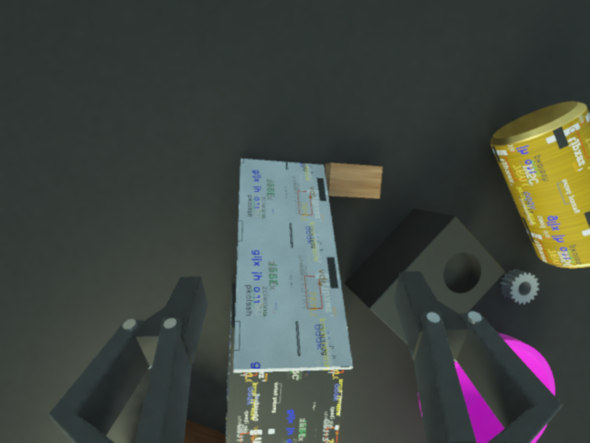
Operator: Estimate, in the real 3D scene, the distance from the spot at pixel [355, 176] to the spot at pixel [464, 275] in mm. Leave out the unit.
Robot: 112
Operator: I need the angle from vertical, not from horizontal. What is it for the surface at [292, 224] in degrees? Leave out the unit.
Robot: 49
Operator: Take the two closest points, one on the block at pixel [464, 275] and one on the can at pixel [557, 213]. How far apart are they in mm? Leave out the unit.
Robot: 56
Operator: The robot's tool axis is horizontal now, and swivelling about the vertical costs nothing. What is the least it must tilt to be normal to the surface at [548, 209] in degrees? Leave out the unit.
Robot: 28
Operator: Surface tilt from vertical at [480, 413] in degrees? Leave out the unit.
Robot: 39
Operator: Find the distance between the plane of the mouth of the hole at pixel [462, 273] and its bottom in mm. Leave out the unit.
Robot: 11
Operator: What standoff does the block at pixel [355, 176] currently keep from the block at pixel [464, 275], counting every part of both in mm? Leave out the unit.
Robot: 36
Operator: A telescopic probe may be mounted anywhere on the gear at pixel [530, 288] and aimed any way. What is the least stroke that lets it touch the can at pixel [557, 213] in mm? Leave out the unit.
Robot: 16
